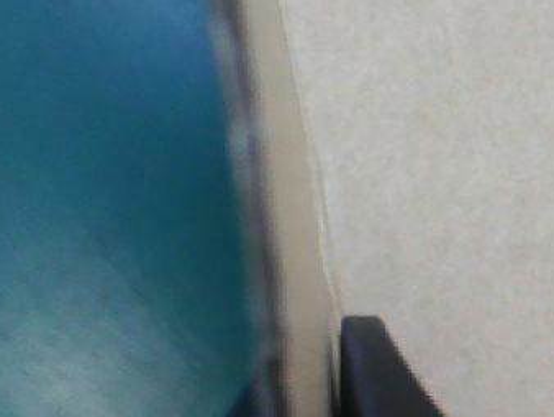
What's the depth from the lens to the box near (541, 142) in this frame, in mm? 226 millimetres
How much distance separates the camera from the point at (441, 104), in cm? 22.4 centimetres
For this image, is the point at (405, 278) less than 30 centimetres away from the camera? yes
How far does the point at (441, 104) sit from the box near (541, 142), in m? 0.031 metres
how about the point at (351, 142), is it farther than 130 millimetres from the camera yes
